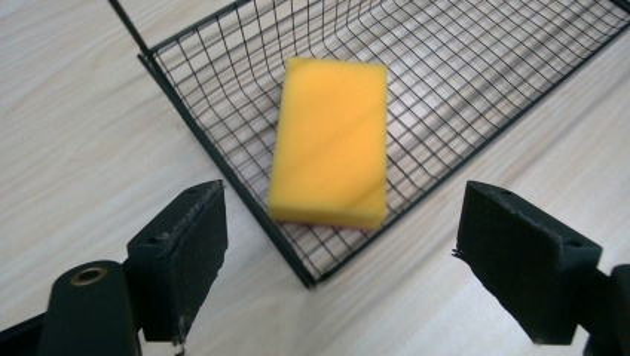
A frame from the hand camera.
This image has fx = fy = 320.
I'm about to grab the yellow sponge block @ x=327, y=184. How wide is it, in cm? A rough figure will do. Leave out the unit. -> 7
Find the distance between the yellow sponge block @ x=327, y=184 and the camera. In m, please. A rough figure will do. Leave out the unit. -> 0.19
